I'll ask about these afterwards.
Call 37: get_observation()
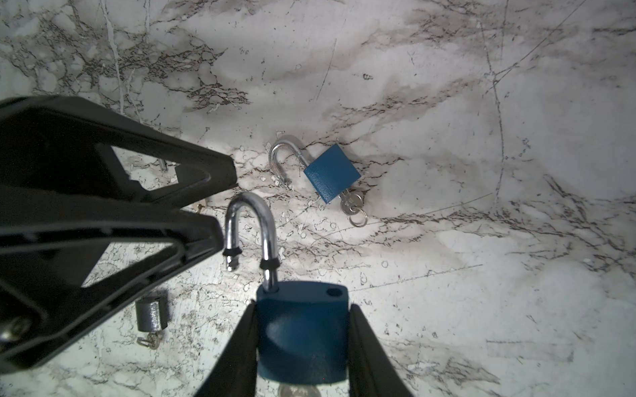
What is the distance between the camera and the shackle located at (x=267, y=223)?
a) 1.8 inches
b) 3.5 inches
b
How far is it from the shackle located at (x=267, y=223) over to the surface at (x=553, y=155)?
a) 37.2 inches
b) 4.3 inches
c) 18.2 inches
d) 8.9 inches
d
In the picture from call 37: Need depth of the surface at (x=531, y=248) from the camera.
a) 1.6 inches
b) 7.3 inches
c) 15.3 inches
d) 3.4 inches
b
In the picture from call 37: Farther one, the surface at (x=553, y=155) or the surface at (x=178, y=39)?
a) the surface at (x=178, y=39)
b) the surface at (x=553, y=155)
a
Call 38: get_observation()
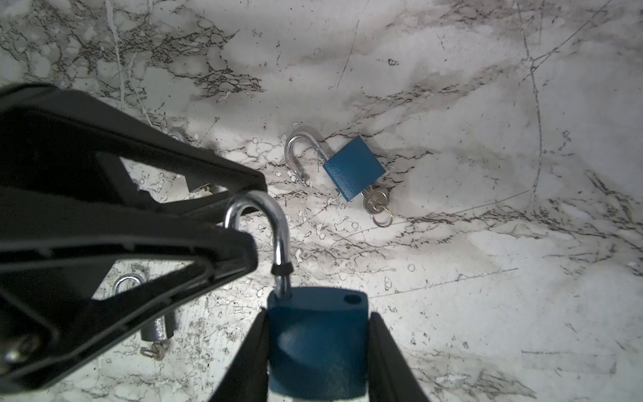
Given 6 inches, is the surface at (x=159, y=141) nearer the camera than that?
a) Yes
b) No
a
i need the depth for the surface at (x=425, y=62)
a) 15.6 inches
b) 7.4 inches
b
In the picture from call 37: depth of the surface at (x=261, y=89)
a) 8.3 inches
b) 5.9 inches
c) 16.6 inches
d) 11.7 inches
a
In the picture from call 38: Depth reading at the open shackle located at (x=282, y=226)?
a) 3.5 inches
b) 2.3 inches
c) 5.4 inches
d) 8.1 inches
a
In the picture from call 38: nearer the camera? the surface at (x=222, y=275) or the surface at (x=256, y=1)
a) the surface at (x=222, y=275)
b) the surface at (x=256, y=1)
a
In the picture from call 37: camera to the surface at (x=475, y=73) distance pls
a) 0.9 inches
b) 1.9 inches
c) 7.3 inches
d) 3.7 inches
c
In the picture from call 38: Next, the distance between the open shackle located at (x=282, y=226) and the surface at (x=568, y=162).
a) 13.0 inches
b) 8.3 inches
b
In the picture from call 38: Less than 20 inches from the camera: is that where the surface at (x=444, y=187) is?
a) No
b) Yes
b
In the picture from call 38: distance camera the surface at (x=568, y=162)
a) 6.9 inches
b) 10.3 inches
a
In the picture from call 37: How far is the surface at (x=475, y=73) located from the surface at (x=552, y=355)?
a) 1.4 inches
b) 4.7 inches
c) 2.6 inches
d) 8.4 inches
d
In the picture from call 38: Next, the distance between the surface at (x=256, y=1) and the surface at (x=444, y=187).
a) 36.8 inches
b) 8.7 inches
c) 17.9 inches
b
